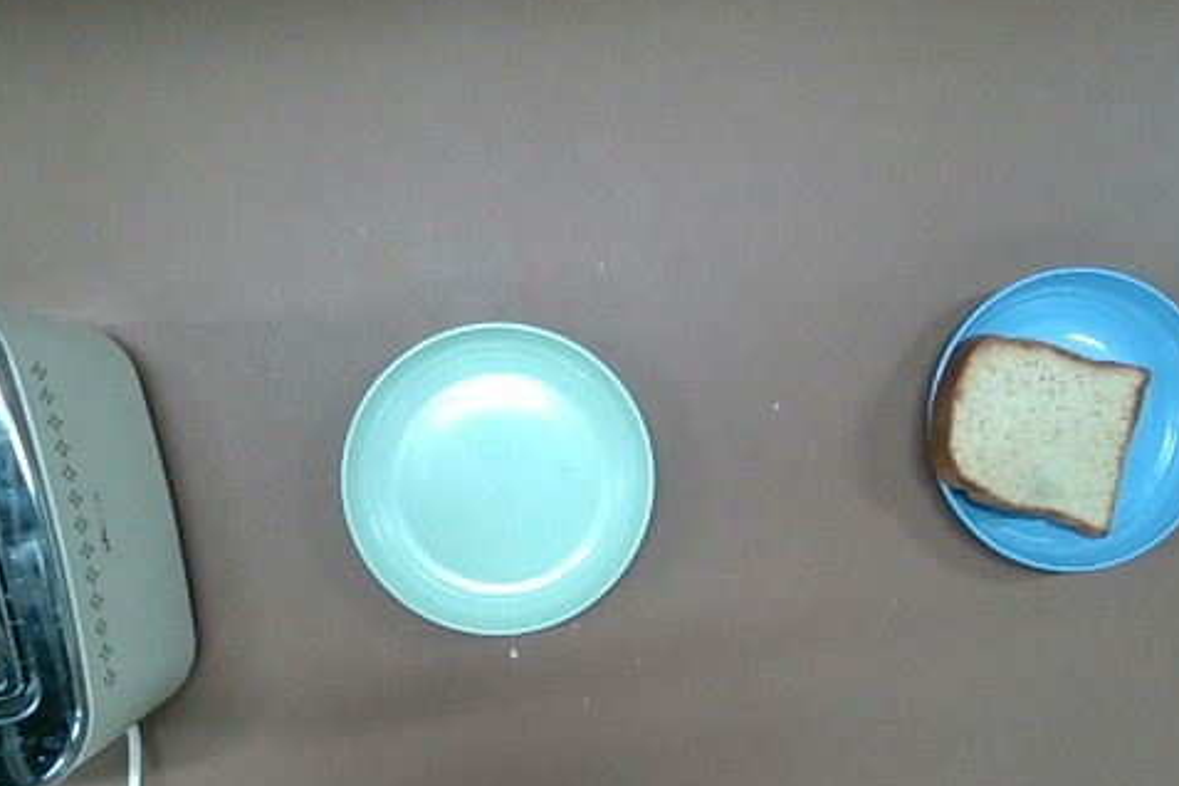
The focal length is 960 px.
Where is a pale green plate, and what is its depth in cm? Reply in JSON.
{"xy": [498, 478], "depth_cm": 62.5}
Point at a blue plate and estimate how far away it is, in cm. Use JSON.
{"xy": [1172, 416], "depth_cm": 63.4}
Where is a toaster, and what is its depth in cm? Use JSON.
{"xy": [75, 530], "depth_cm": 47.2}
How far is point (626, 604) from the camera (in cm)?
64.0
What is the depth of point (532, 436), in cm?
62.4
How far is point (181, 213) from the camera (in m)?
0.614
